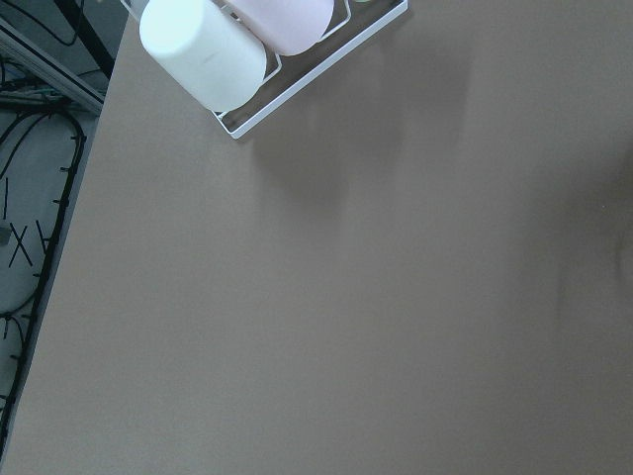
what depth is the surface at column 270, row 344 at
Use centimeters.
43.9 cm
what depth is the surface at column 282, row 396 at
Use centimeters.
42.9 cm
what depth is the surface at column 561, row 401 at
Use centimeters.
38.4 cm
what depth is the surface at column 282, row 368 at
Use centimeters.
43.3 cm
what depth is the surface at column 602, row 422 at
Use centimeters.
37.5 cm
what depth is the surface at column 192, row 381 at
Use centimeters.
44.7 cm
